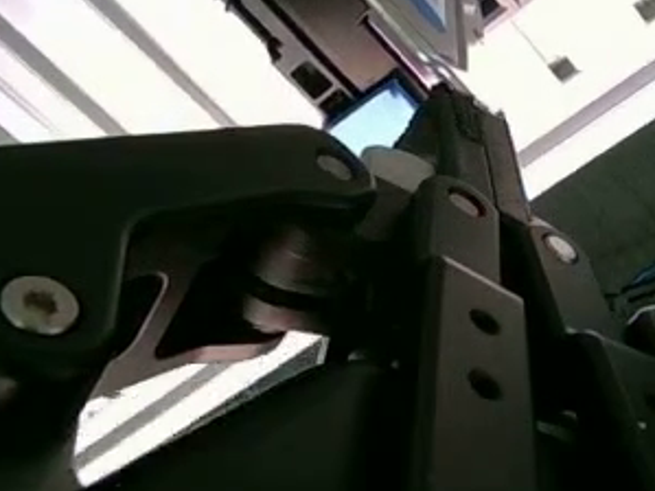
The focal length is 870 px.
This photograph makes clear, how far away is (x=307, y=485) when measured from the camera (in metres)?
0.074

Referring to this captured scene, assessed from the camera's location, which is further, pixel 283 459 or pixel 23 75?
pixel 23 75

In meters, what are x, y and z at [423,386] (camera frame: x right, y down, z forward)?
(0.009, 0.013, 0.080)

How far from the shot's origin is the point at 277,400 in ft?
0.269

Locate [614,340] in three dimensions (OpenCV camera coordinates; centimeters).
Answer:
(3.3, 1.1, 9.9)

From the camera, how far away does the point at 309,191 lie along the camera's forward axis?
105 millimetres

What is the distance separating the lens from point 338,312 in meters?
0.112

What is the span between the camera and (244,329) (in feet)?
0.360

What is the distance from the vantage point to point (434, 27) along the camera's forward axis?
0.199m

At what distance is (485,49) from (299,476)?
28.4cm

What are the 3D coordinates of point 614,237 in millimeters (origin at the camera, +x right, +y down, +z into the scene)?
(453, -12, 1337)

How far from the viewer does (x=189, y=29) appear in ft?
1.114

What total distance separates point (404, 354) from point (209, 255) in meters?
0.026

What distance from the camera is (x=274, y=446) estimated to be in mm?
77

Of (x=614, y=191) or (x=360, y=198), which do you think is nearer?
(x=360, y=198)

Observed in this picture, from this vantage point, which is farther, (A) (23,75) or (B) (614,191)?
(B) (614,191)

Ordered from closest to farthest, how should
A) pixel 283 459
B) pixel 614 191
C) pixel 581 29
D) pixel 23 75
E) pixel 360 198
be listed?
pixel 283 459 → pixel 360 198 → pixel 581 29 → pixel 23 75 → pixel 614 191

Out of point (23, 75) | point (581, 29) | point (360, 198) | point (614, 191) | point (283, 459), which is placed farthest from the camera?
point (614, 191)

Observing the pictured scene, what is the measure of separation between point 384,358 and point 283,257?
20 millimetres

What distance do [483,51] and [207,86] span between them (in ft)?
0.367

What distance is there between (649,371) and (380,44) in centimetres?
9.9

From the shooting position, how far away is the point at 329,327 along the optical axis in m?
0.112
